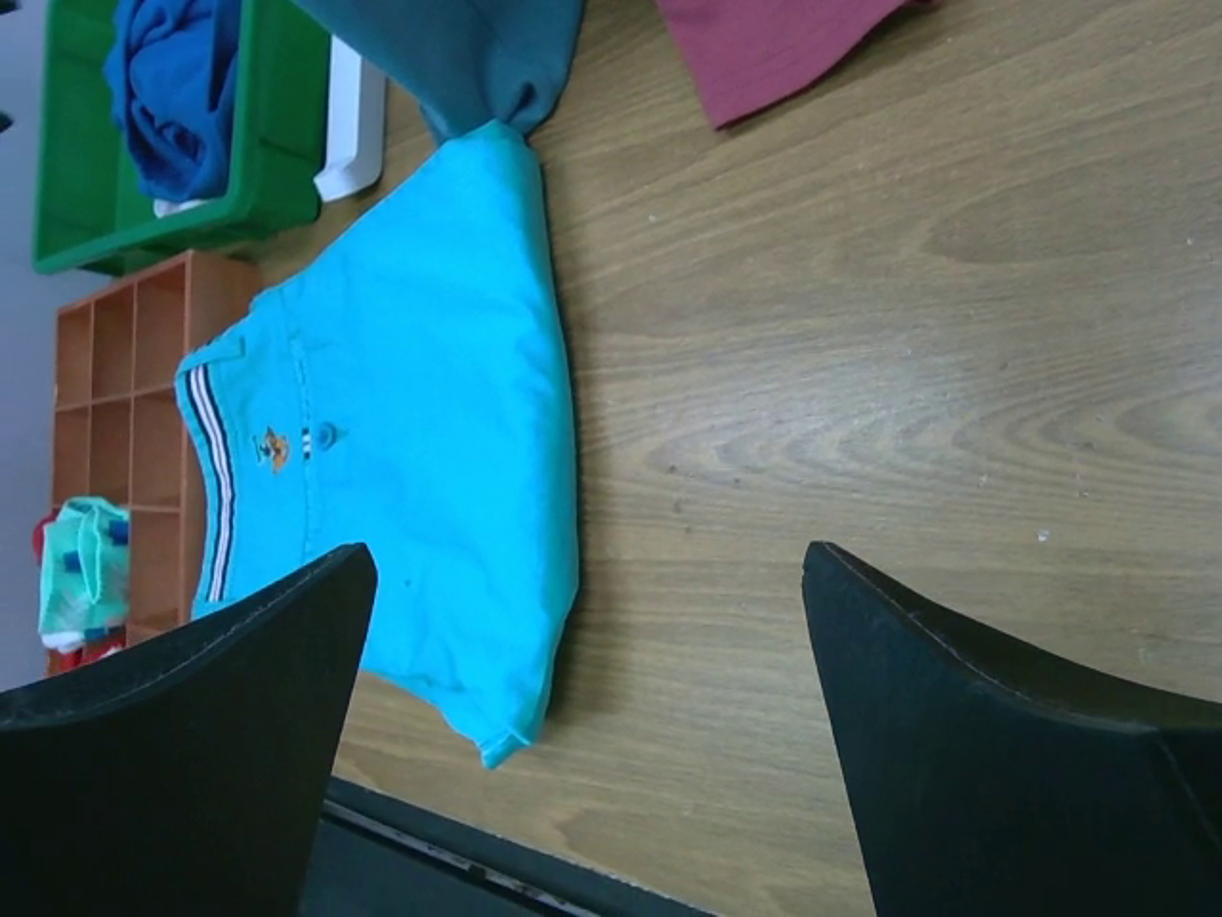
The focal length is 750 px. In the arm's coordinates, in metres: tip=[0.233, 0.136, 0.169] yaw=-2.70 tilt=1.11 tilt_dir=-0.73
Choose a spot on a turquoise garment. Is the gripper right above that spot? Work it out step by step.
Turquoise garment: at (384, 405)
Where the gripper would land: (863, 547)
Error right in the picture ≈ -0.243 m
Error up in the picture ≈ 0.075 m
Picture right, in the arm's axes = (cos(yaw), sin(yaw)) = (cos(-2.70), sin(-2.70)) = (-0.904, -0.427)
Picture up, in the arm's axes = (-sin(yaw), cos(yaw)) = (0.427, -0.904)
Move = error right × picture right + error up × picture up = -0.243 × (-0.904, -0.427) + 0.075 × (0.427, -0.904) = (0.252, 0.036) m
New position = tip + move = (0.233, 0.136) + (0.252, 0.036) = (0.485, 0.172) m
Length of the move = √(0.252² + 0.036²) = 0.255 m
Lined up (within 0.02 m)? 0.255 ≥ 0.02, so no
